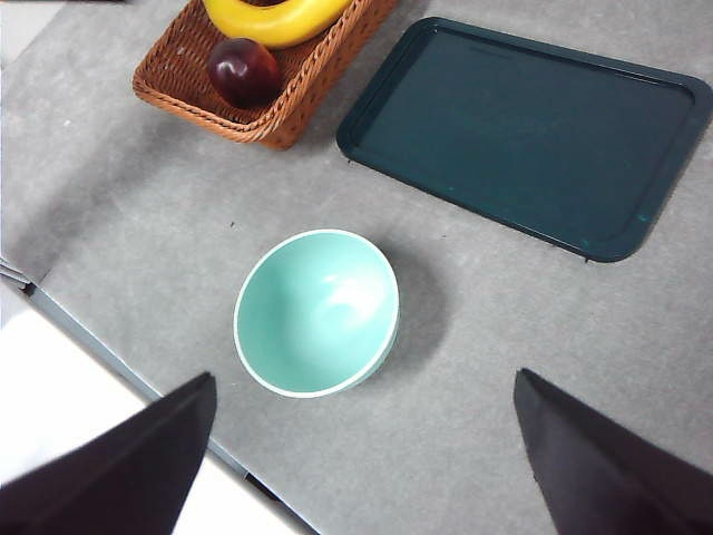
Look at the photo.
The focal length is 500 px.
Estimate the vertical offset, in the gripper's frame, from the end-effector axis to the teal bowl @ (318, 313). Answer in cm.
down by 10.6

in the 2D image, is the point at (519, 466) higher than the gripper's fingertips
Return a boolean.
False

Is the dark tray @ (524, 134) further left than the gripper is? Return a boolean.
False

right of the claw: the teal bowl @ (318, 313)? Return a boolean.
False

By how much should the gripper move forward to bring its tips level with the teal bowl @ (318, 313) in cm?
25.1

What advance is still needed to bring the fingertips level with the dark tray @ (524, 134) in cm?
31.1

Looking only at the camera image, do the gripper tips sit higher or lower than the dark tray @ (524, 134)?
Lower

